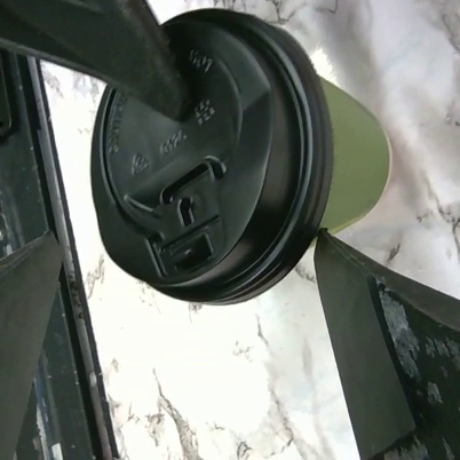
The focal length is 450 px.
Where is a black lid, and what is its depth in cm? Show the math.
Position in the image: (209, 199)
Edges: (212, 10), (212, 302)
Size in the image = 302 − 10 = 292 px
Real size ≈ 8.7 cm
Depth = focal length × real size / size in the image = 450 × 8.7 / 292 = 13.4 cm
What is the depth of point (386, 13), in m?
0.208
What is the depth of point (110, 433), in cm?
34.7
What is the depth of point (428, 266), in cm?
20.0
